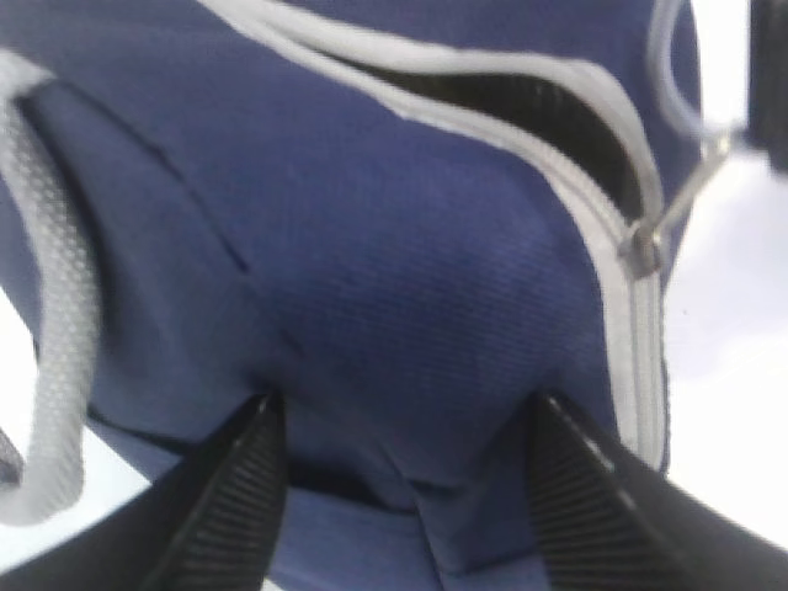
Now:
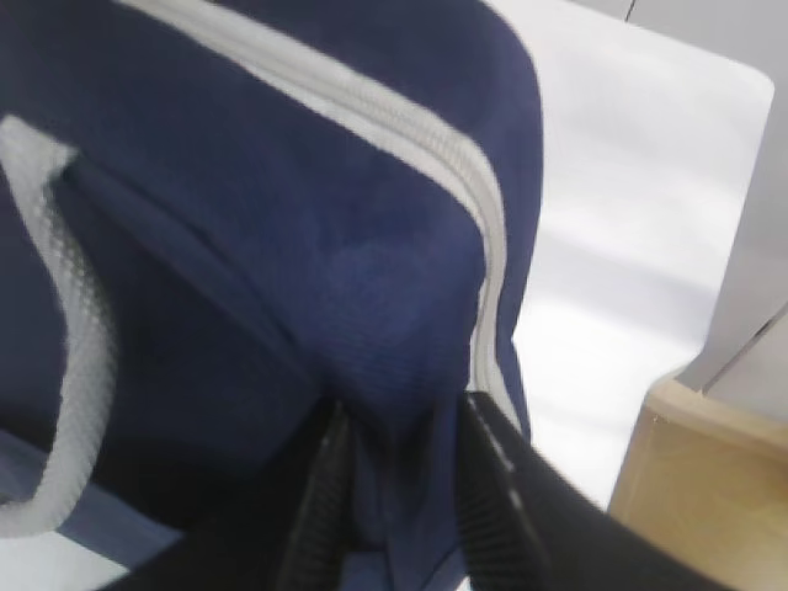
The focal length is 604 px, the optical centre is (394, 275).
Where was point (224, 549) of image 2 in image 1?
on the gripper
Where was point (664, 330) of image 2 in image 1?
out of view
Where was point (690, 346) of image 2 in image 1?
out of view
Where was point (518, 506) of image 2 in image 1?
on the gripper
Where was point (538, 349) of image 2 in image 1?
[775, 420]
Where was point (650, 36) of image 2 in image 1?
out of view
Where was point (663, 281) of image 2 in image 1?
out of view
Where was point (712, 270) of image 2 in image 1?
out of view
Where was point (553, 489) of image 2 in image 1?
on the gripper
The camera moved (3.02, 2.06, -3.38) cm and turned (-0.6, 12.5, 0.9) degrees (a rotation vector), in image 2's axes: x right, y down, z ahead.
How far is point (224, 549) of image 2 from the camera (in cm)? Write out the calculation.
Match in image 1: it moves with the camera, so can't triangulate
Depth by eye ~ 6.8 cm
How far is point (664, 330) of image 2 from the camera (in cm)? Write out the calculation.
Match in image 1: out of view, so can't triangulate
Depth by eye ~ 37.7 cm
